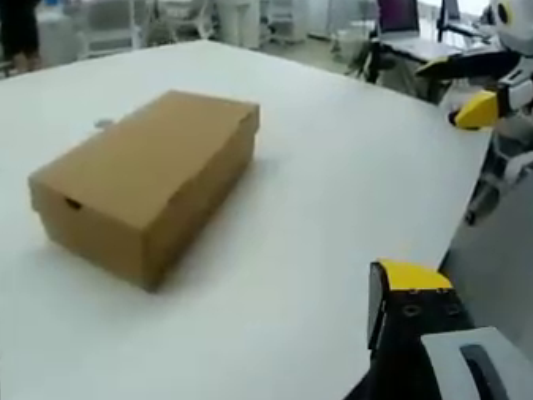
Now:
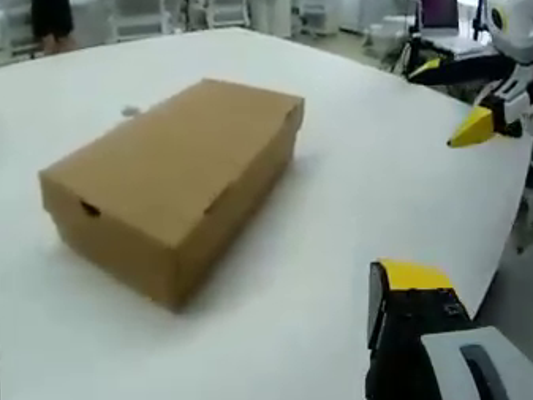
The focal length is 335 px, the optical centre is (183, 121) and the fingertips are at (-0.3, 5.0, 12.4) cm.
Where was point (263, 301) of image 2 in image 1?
[228, 280]
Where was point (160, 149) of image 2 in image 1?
[130, 153]
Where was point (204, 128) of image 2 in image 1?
[169, 134]
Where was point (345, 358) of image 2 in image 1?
[309, 332]
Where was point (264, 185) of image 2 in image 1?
[226, 181]
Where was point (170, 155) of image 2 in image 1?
[139, 158]
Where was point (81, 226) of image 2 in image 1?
[65, 221]
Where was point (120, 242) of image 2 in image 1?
[100, 231]
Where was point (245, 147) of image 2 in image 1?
[204, 148]
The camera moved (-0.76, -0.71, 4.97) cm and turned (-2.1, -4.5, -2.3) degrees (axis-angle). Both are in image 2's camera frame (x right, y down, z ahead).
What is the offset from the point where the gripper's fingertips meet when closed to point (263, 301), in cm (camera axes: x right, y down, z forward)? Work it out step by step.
Same point in image 1: (228, 280)
Lens distortion: too large to triangulate
Depth by eye ~ 25.5 cm
Right of the camera ~ 6.9 cm
Down from the camera ~ 15.7 cm
Offset = (right, down, depth) - fingertips = (6.9, 15.7, 25.5) - (-0.3, 5.0, 12.4) = (7.2, 10.7, 13.1) cm
Would closing now pinch that exact spot? no
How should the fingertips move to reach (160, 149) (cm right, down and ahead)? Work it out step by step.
Same point in image 1: (130, 153)
Lens distortion: small
Corrected for the turn = (130, 153) rotated by (2.1, 4.5, 2.3) degrees = (156, 139)
Disparity in y = 139 - 149 = -10 px
Pixels from centre = 139 - 121 = 18 px
Depth = (focal length * move down - pixels from centre * move ahead) / disparity = (335 * (-0.71) - 18 * 4.97) / (-10) = (-237.85 - 89.46) / (-10) = -327.31 / (-10) = 32.7 cm
Right of the camera = (x - centre x) * depth / focal length = (160 - 183) * 32.7 / 335 = -2.2 cm
Down from the camera = (y - centre y) * depth / focal length = (149 - 121) * 32.7 / 335 = 2.7 cm
Offset = (right, down, depth) - fingertips = (-2.2, 2.7, 32.7) - (-0.3, 5.0, 12.4) = (-1.9, -2.3, 20.3) cm
Would closing now pinch that exact spot? no
